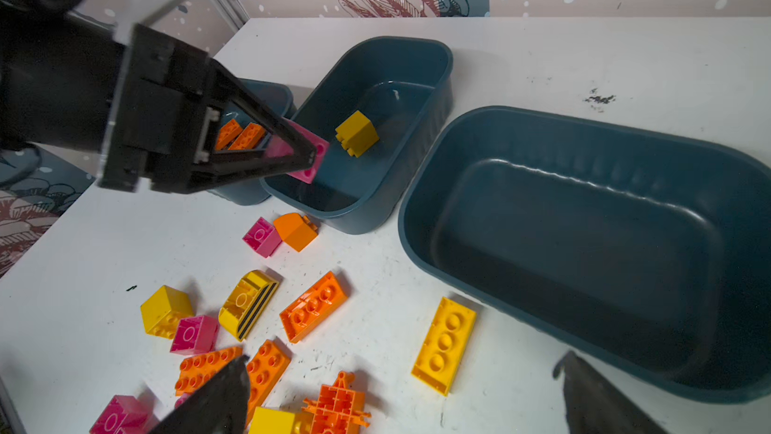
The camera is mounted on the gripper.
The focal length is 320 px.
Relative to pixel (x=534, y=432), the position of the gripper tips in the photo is higher.
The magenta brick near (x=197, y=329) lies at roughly 330 mm from the camera.
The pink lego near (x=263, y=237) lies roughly 316 mm from the fingertips.
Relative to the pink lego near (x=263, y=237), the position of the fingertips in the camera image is lower.
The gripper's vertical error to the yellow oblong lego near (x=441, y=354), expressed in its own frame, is 139 mm down.
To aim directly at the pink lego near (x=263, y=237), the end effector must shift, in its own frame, down.
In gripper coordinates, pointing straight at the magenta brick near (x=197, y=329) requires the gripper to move down.
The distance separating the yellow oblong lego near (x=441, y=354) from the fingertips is 181 mm.
